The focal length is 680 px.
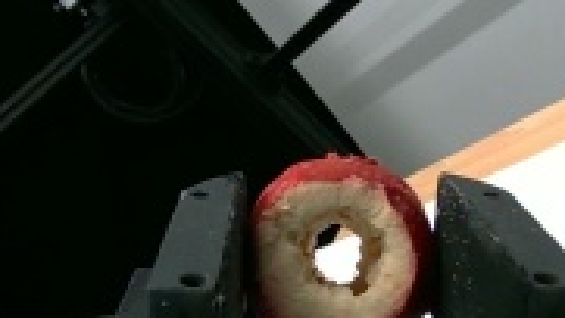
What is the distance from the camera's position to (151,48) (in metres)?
1.461

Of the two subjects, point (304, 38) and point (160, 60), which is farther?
point (160, 60)

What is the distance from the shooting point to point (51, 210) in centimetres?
128.5

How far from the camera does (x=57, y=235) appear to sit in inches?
50.31

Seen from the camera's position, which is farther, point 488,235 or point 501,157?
point 501,157

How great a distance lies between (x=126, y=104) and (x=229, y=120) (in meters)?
0.239

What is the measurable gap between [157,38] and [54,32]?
20.6 cm

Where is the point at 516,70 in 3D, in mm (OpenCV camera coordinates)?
(501, -189, 1457)

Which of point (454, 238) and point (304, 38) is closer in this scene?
point (454, 238)

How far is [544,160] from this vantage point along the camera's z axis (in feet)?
1.327

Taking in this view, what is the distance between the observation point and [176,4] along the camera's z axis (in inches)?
55.06

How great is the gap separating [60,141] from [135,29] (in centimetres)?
29.2

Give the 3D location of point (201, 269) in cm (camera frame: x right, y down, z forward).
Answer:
(-0.9, 1.3, 7.8)

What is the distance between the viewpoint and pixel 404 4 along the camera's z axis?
4.909ft

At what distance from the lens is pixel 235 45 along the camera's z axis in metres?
1.454

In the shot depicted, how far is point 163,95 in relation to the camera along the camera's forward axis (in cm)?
149.5

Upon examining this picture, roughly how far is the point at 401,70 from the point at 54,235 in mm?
846

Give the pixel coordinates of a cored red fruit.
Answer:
(341, 254)
